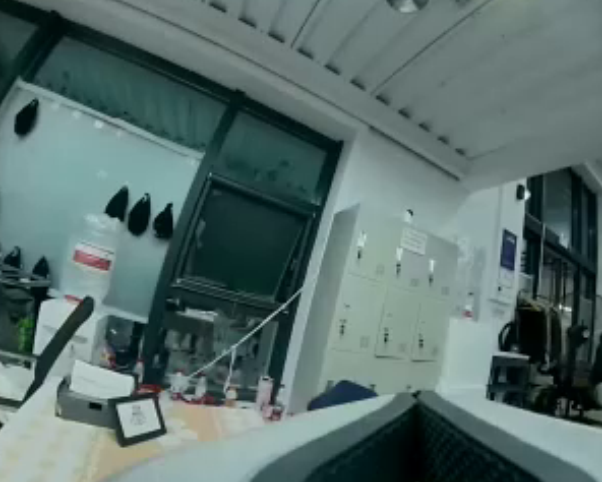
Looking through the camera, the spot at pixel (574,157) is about 167.7 centimeters away.
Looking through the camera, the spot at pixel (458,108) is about 215.4 centimeters away.
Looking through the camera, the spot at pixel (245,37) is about 215.4 centimeters away.
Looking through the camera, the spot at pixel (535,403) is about 255.2 centimeters away.
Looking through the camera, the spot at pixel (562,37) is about 115.0 centimeters away.
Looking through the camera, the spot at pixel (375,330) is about 182.3 centimeters away.
